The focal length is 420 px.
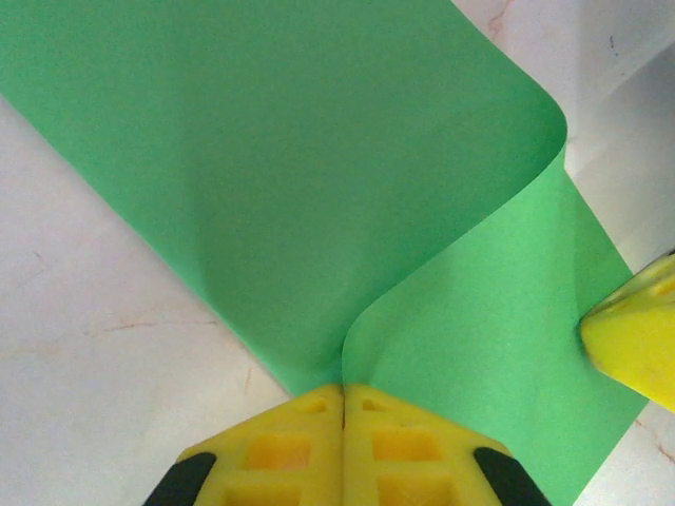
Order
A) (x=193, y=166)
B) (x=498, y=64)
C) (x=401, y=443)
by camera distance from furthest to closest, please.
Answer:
(x=498, y=64) → (x=193, y=166) → (x=401, y=443)

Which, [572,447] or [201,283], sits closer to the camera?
[201,283]

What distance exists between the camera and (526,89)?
11.8 centimetres

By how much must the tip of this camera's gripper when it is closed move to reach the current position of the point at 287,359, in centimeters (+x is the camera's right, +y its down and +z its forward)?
(-1.4, -0.9, 0.5)

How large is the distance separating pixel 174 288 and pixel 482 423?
0.085m

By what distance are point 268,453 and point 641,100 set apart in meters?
0.150

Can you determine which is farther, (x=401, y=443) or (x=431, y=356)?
(x=431, y=356)

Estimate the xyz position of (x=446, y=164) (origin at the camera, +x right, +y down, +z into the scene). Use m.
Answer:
(0.029, -0.023, 0.109)

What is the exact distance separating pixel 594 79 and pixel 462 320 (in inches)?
3.40

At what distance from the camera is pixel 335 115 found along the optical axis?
0.101 m

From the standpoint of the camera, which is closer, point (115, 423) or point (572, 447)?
point (115, 423)

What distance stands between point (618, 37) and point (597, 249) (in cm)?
6.7

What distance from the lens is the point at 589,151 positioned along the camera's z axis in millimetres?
125

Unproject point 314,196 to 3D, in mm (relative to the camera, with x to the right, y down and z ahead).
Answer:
(-6, -13, 100)

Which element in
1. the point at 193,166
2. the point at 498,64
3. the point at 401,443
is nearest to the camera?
the point at 401,443

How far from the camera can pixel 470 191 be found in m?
0.111

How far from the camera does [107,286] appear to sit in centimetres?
8.7

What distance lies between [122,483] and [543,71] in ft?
0.496

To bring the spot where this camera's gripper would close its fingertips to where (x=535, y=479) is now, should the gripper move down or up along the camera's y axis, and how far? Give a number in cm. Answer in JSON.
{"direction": "down", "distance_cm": 3.0}

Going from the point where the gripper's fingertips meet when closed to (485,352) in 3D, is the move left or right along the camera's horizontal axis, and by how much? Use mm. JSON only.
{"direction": "right", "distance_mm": 37}

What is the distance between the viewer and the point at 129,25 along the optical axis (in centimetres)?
8.8

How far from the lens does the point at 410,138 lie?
107mm

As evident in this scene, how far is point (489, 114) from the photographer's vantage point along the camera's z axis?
11.4cm

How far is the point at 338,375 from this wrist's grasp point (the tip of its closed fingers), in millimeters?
9

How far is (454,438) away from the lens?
2.62 inches

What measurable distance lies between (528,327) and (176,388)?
0.300ft

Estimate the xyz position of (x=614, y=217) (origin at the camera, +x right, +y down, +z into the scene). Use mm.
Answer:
(86, -11, 128)
